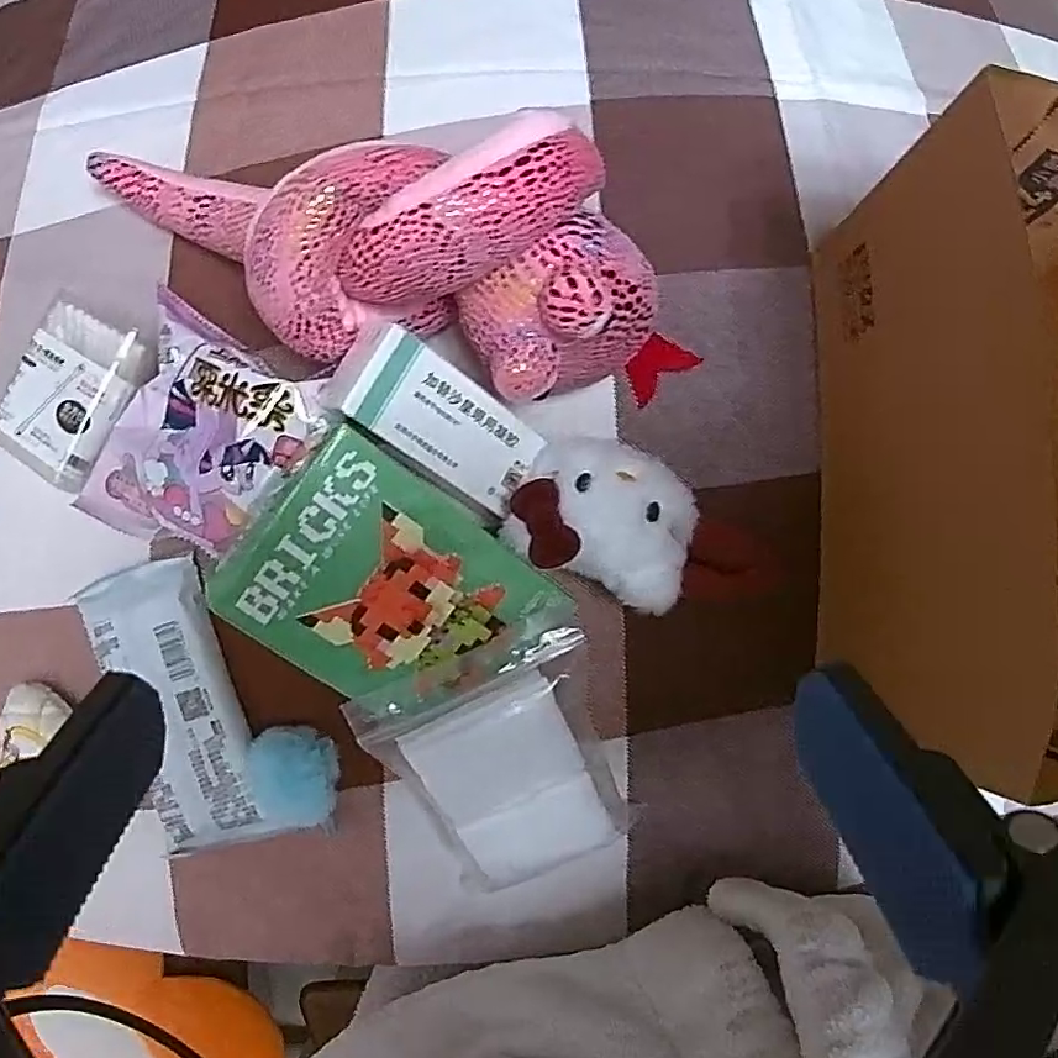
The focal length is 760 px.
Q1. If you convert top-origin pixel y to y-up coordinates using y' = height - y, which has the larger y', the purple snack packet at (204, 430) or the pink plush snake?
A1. the pink plush snake

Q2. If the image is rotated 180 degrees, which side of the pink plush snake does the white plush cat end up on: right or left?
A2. left

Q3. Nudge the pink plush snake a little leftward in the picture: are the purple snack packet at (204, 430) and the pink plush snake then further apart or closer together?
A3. closer together

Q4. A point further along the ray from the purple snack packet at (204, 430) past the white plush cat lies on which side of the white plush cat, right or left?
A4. right

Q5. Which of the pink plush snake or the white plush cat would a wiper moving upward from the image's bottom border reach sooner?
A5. the white plush cat

